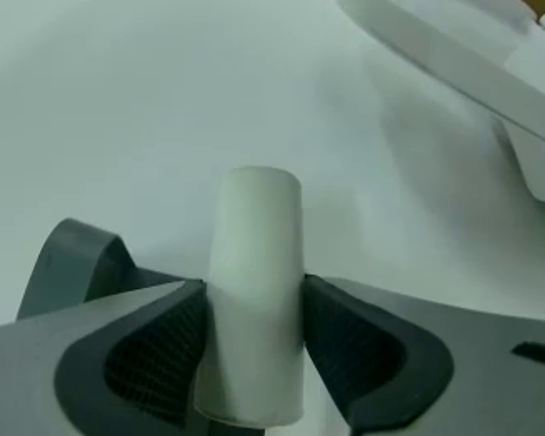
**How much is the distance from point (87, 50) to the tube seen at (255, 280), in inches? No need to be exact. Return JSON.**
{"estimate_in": 12}

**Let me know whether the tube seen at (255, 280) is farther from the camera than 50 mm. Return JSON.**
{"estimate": true}

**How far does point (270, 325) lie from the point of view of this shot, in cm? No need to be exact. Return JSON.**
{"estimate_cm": 10}

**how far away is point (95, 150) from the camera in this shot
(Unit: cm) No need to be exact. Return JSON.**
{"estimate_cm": 18}

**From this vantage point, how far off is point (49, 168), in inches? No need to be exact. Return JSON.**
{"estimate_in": 6}

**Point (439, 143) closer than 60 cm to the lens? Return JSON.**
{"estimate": true}

